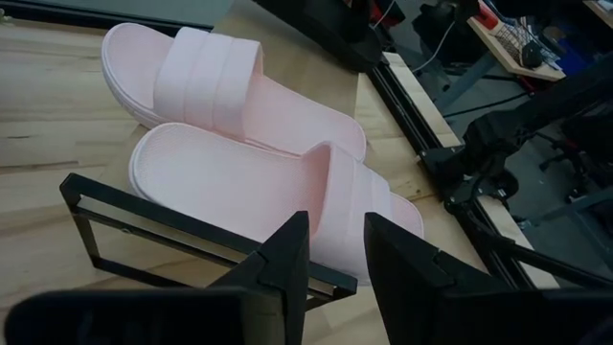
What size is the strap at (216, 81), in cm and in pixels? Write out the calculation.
Actual size ≈ 6.9 cm
Endpoints: (161, 68), (248, 89)
Apparent size = √((248 - 161)² + (89 - 68)²) = 89 px
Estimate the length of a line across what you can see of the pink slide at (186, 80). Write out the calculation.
Actual size ≈ 20.3 cm
Endpoints: (102, 65), (326, 106)
Apparent size = √((326 - 102)² + (106 - 65)²) = 228 px
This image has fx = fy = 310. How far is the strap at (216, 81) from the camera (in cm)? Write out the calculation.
Distance from the camera = focal length × actual size / apparent size = 310 × 6.9 / 89 = 24.0 cm
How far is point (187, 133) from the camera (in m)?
0.23
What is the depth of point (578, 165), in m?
2.91
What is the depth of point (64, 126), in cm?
37.4
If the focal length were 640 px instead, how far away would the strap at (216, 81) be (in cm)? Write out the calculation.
Distance from the camera = focal length × actual size / apparent size = 640 × 6.9 / 89 = 49.6 cm
